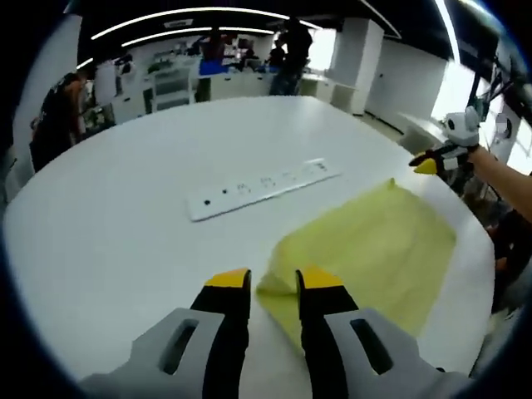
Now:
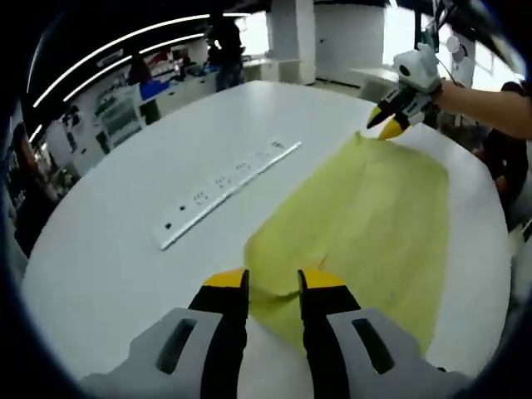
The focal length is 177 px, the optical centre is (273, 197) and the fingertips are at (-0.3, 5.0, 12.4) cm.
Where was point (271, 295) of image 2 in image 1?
[290, 291]
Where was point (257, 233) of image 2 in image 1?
[283, 241]
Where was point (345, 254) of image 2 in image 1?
[353, 279]
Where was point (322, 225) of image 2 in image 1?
[342, 249]
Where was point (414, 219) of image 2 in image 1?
[416, 269]
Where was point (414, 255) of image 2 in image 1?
[406, 300]
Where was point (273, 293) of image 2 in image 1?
[291, 289]
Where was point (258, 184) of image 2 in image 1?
[297, 195]
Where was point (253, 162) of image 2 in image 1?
[298, 175]
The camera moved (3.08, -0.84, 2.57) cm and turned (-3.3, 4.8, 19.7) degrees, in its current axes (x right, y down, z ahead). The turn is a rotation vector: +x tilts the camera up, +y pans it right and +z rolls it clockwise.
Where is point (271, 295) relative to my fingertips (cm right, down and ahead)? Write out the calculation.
Match in image 1: (290, 291)
Lens distortion: too large to triangulate
Depth ≈ 14.3 cm
Right of the camera ≈ -0.1 cm
Down from the camera ≈ 8.8 cm
Offset = (right, down, depth) - fingertips = (-0.1, 8.8, 14.3) - (-0.3, 5.0, 12.4) = (0.2, 3.8, 1.9) cm
Would the fingertips close on that exact spot? no
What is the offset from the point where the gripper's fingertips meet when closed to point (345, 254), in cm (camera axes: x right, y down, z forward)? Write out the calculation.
Match in image 1: (353, 279)
Lens distortion: too large to triangulate
Depth ≈ 16.2 cm
Right of the camera ≈ 7.3 cm
Down from the camera ≈ 5.8 cm
Offset = (right, down, depth) - fingertips = (7.3, 5.8, 16.2) - (-0.3, 5.0, 12.4) = (7.6, 0.8, 3.8) cm
Would the fingertips close on that exact spot? no
